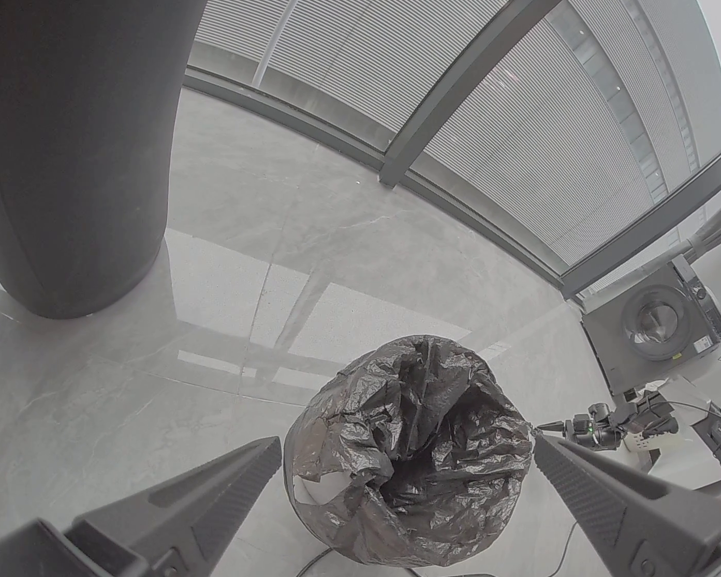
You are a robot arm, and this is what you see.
pixel (466, 386) distance from viewpoint: 27.3 cm.
lens-to-pixel (460, 120) distance: 91.6 cm.
estimated depth of pixel (216, 252): 50.5 cm.
pixel (493, 266) depth from viewpoint: 112.8 cm.
pixel (582, 257) depth (from camera): 141.1 cm.
